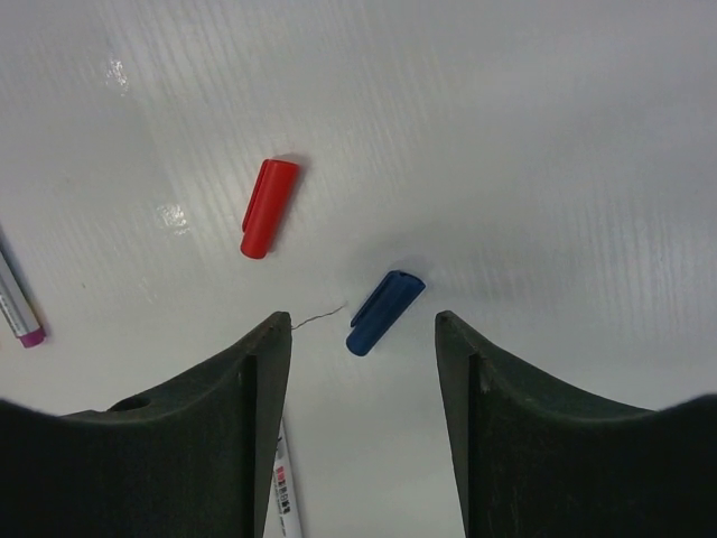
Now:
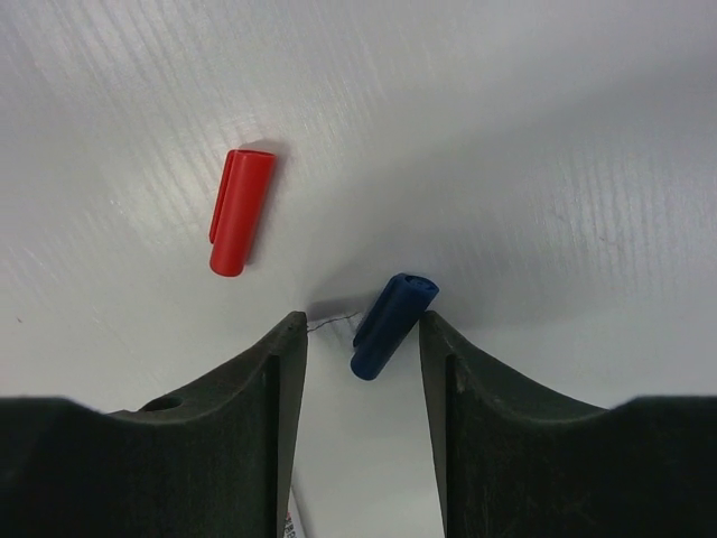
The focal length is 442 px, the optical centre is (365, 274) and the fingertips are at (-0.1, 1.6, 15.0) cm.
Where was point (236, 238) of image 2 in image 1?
[263, 229]
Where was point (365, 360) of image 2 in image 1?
[360, 339]
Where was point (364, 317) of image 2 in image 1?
[361, 304]
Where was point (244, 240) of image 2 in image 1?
[269, 231]
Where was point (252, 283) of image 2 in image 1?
[273, 266]
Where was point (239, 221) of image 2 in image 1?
[266, 214]
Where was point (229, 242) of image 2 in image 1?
[257, 232]
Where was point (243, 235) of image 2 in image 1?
[269, 227]
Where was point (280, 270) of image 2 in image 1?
[296, 258]
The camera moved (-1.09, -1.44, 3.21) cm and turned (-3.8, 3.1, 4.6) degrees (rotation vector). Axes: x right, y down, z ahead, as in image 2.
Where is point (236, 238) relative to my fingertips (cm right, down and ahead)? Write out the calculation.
Same point in image 1: (263, 229)
Lens distortion: small
Corrected for the turn = (263, 229) rotated by (3.8, -3.1, -4.6) degrees = (232, 208)
Parallax in y = 208 - 238 = -30 px
Pixels from centre = 208 - 274 = -66 px
Depth = (focal length * move down - pixels from centre * move ahead) / parallax = (442 * (-1.44) - (-66) * 3.21) / (-30) = (-636.48 - (-211.86)) / (-30) = -424.62 / (-30) = 14.2 cm
Right of the camera = (x - centre x) * depth / focal length = (236 - 365) * 14.2 / 442 = -4.1 cm
Down from the camera = (y - centre y) * depth / focal length = (238 - 274) * 14.2 / 442 = -1.2 cm
Offset = (right, down, depth) - fingertips = (-4.1, -1.2, 14.2) - (-0.1, 1.6, 15.0) = (-4.0, -2.8, -0.8) cm
If I closed now, would that point be between the fingertips? no
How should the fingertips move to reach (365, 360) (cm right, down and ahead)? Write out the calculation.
Same point in image 1: (360, 339)
Lens distortion: small
Corrected for the turn = (360, 339) rotated by (3.8, -3.1, -4.6) degrees = (340, 311)
Parallax in y = 311 - 360 = -49 px
Pixels from centre = 311 - 274 = 37 px
Depth = (focal length * move down - pixels from centre * move ahead) / parallax = (442 * (-1.44) - 37 * 3.21) / (-49) = (-636.48 - 118.77) / (-49) = -755.25 / (-49) = 15.4 cm
Right of the camera = (x - centre x) * depth / focal length = (365 - 365) * 15.4 / 442 = 0.0 cm
Down from the camera = (y - centre y) * depth / focal length = (360 - 274) * 15.4 / 442 = 3.0 cm
Offset = (right, down, depth) - fingertips = (0.0, 3.0, 15.4) - (-0.1, 1.6, 15.0) = (0.1, 1.4, 0.4) cm
If I closed now, would that point be between the fingertips? maybe
